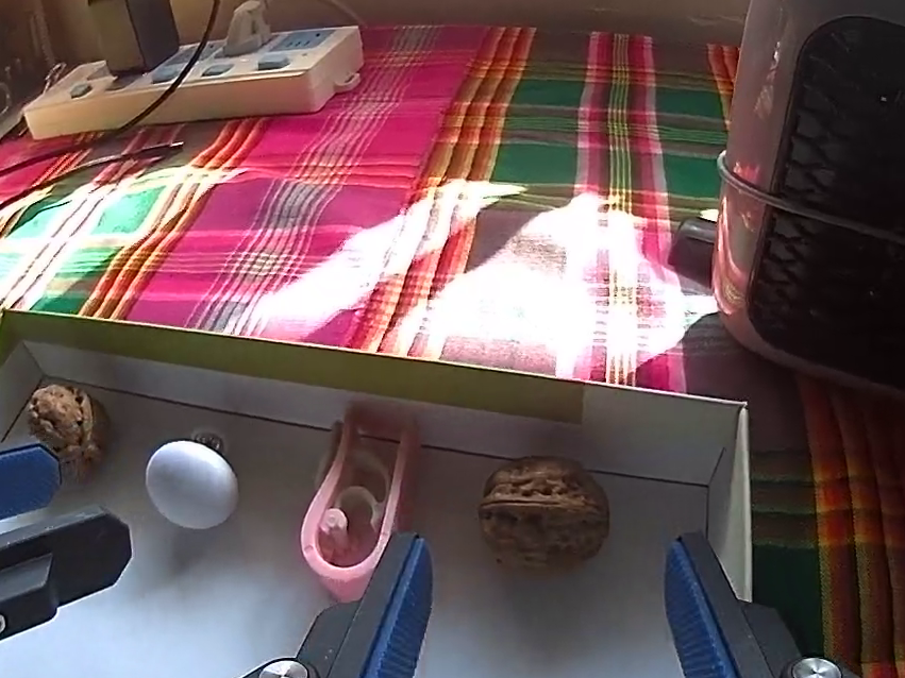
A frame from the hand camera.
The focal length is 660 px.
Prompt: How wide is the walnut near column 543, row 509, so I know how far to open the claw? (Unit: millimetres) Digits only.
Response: 29

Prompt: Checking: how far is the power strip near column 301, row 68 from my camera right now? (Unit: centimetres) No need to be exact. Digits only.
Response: 30

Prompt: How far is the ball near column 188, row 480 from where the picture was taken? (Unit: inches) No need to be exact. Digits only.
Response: 6

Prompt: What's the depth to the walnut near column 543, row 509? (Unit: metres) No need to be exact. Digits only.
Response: 0.14

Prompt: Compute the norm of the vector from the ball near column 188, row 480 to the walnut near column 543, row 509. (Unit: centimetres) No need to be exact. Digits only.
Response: 9

